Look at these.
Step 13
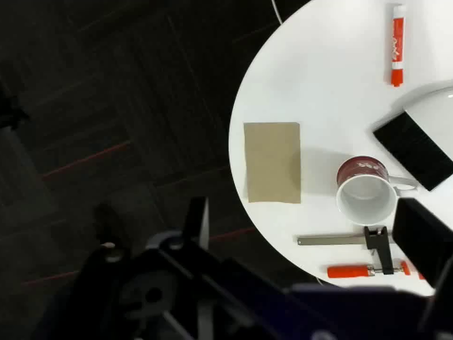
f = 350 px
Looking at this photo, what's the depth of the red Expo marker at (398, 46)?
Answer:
about 0.536 m
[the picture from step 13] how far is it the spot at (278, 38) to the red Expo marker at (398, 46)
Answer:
about 0.189 m
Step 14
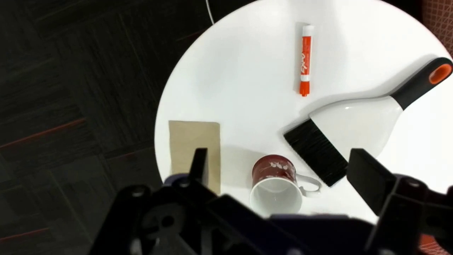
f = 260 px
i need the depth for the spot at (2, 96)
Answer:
about 1.394 m
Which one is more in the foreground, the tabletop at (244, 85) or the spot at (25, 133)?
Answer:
the tabletop at (244, 85)
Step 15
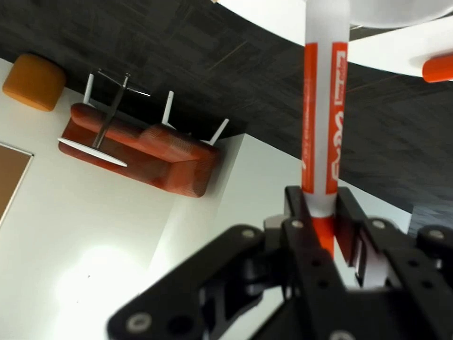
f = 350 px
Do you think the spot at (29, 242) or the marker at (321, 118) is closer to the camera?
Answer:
the marker at (321, 118)
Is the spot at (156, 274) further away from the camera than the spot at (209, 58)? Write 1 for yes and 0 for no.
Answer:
1
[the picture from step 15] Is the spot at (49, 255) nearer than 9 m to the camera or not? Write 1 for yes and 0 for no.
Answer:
1
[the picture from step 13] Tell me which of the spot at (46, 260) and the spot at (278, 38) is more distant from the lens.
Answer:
the spot at (46, 260)
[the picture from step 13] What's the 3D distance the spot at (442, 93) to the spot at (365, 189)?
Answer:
about 0.196 m
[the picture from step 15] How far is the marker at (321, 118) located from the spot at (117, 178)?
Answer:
about 4.825 m
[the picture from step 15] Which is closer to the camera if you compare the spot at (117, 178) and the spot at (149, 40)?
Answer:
the spot at (149, 40)
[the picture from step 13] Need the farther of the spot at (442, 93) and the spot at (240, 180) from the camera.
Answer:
the spot at (240, 180)
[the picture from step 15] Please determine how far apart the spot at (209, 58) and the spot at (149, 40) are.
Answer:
about 0.445 m
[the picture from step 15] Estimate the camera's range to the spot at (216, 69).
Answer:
about 2.546 m
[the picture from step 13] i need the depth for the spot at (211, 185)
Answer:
about 1.583 m
